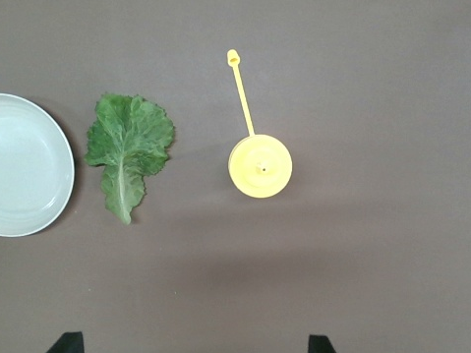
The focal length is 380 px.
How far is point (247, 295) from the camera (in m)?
0.57
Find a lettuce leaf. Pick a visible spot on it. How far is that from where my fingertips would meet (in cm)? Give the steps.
Where the fingertips would meet: pixel (199, 344), depth ≈ 16.4 cm
Lettuce leaf: pixel (129, 138), depth ≈ 52.0 cm
Forward = object depth - fingertip depth = 52.0 - 16.4 = 35.6 cm
Right of the fingertips ≈ -11.9 cm
Down from the fingertips ≈ -15.3 cm
Total distance = √(forward² + right² + down²) = √(35.6² + (-11.9)² + (-15.3)²) = 40.5 cm
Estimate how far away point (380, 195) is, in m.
0.54
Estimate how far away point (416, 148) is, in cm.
52.4
